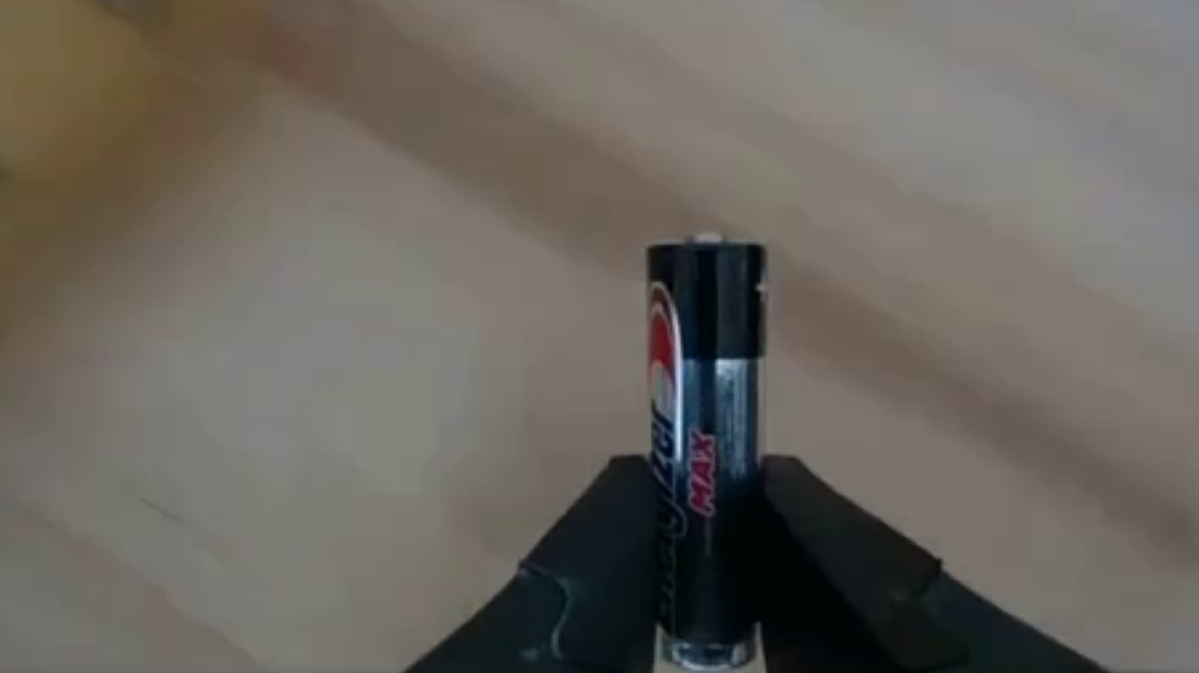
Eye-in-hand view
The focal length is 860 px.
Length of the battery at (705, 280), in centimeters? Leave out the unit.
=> 4.7
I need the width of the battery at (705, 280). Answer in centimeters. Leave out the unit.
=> 1.2
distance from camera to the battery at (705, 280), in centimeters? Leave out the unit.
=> 9.4
